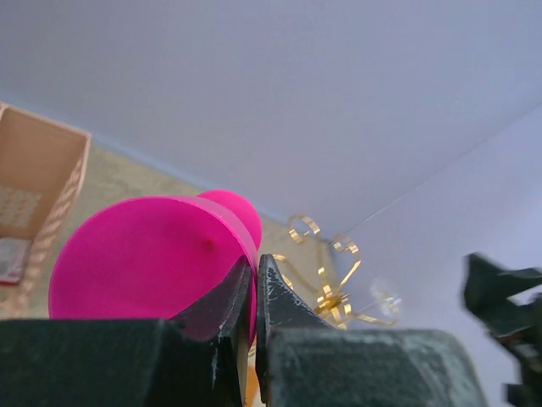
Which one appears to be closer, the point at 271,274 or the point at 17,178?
the point at 271,274

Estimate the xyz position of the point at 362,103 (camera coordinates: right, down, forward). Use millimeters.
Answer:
(205, -241, 775)

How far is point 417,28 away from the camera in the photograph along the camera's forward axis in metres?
0.652

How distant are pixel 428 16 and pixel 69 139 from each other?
2.184 ft

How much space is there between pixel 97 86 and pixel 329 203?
0.698 meters

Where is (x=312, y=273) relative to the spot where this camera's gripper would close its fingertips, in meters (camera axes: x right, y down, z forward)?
(0.120, 0.179, 0.854)

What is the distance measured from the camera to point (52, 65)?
0.620 meters

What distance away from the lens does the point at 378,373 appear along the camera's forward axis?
30 millimetres

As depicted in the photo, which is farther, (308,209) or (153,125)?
(308,209)

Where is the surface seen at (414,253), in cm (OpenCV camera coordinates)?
(41.0, 13.7, 96.6)

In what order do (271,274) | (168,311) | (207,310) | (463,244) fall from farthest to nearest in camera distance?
1. (463,244)
2. (168,311)
3. (271,274)
4. (207,310)

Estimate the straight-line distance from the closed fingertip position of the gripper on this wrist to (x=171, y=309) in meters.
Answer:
0.051

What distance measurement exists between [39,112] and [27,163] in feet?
1.278

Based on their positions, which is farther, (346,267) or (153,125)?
(346,267)

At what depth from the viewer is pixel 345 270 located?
1121 millimetres

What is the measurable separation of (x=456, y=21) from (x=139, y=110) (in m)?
0.683

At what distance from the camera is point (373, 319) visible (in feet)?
3.167

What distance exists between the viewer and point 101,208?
650 millimetres

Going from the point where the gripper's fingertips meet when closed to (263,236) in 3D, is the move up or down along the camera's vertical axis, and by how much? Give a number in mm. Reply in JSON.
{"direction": "down", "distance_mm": 63}

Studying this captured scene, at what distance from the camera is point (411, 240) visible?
3.235 feet

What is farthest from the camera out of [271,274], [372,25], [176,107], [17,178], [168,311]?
[176,107]

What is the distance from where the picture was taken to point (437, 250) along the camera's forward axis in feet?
3.011

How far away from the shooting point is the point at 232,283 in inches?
4.12

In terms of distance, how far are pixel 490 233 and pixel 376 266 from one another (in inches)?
13.23

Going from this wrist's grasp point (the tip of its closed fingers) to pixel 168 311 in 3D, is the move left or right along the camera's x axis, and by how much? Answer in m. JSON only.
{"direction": "left", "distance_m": 0.044}

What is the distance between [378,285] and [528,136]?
0.568 metres

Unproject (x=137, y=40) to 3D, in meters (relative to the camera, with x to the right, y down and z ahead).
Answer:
(-0.256, -0.308, 0.606)
